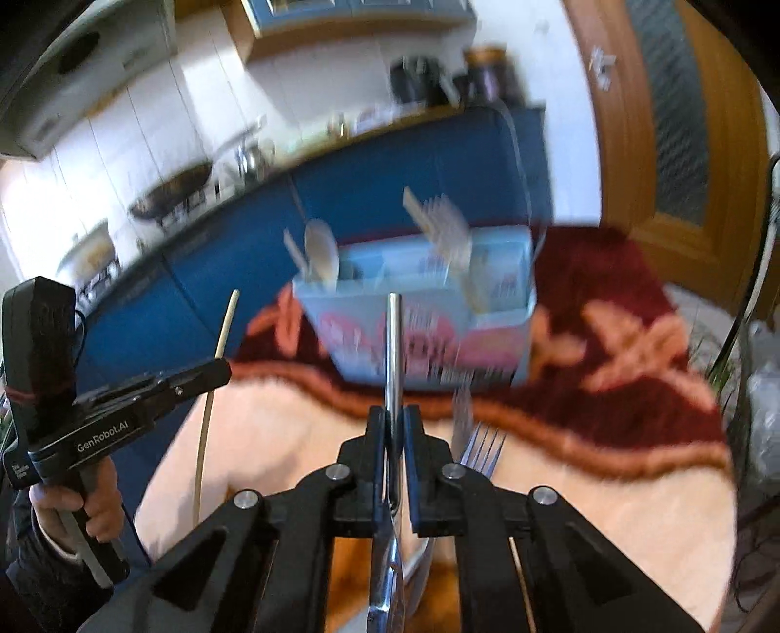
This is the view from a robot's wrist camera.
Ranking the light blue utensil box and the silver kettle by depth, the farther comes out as the silver kettle.
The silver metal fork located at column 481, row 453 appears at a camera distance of 20.5 centimeters.
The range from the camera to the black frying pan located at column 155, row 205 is 57.9 centimeters.
